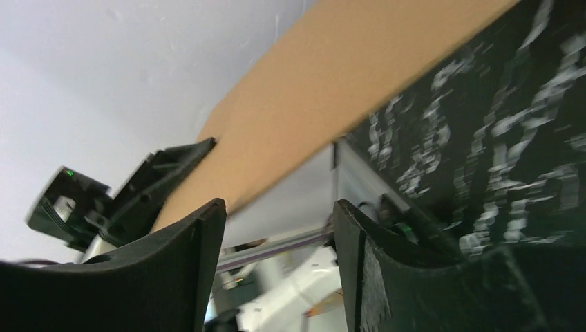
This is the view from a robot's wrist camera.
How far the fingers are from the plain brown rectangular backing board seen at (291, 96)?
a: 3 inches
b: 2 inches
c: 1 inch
a
